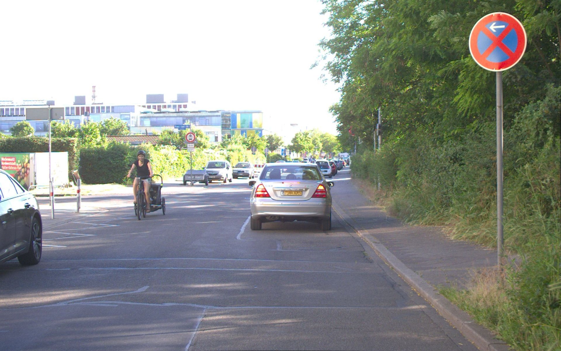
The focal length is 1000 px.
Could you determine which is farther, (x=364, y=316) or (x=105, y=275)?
(x=105, y=275)

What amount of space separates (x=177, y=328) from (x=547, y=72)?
12.6m

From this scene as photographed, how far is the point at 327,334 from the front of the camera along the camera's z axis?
8.84m

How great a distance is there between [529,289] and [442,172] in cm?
1387

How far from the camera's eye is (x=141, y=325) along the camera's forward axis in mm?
9037

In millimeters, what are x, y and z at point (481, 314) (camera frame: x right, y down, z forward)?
(1874, 1309, 9234)

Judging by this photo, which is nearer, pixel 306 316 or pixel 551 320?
pixel 551 320

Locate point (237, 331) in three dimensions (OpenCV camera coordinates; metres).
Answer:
(-0.36, 1.39, 8.74)

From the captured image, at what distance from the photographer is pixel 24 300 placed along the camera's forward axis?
10.9 metres

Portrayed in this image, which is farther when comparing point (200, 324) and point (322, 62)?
point (322, 62)

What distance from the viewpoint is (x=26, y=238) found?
1345 cm

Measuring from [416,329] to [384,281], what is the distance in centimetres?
364

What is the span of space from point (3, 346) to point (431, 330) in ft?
12.2

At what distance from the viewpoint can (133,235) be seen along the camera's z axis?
20346 millimetres

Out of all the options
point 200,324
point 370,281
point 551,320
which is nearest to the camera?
point 551,320

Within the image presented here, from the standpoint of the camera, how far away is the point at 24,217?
43.8 ft

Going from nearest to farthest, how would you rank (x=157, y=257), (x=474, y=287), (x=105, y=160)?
(x=474, y=287) < (x=157, y=257) < (x=105, y=160)

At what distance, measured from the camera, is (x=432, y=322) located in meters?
9.49

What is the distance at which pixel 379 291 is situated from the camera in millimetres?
11559

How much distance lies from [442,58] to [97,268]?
7785 millimetres

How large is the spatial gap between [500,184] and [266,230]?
5.57 metres

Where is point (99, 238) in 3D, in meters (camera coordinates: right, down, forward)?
(-3.56, 1.31, 19.86)

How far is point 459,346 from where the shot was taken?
27.2 feet
